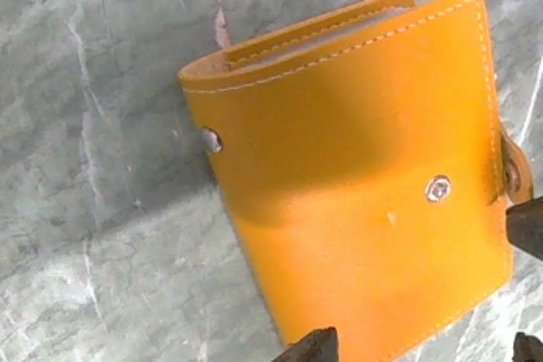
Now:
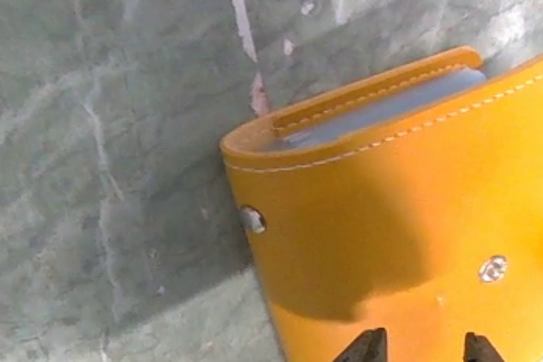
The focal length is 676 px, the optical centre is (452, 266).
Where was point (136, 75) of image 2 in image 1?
[113, 3]
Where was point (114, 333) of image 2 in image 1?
[96, 238]
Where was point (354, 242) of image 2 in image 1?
[306, 156]
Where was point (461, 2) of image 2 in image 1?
out of view
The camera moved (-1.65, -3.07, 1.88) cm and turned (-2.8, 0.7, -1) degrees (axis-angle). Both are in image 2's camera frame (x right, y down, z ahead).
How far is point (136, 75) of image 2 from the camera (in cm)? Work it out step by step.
Same point in image 1: (113, 3)
Lens distortion: small
With the camera's turn undone = (113, 3) rotated by (2.8, -0.7, 1) degrees = (100, -44)
Shift in y = -44 - 75 = -119 px
Pixels from centre = -44 - 266 = -310 px
Depth = (focal length · move down - pixels from centre · move ahead) / shift = (676 · (-3.07) - (-310) · 1.88) / (-119) = (-2075.32 - (-582.8)) / (-119) = -1492.52 / (-119) = 12.5 cm
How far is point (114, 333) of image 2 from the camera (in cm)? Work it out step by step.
Same point in image 1: (96, 238)
Lens distortion: small
With the camera's turn undone = (96, 238) rotated by (2.8, -0.7, 1) degrees = (85, 198)
Shift in y = 198 - 333 = -135 px
Pixels from centre = 198 - 266 = -68 px
Depth = (focal length · move down - pixels from centre · move ahead) / shift = (676 · (-3.07) - (-68) · 1.88) / (-135) = (-2075.32 - (-127.84)) / (-135) = -1947.48 / (-135) = 14.4 cm
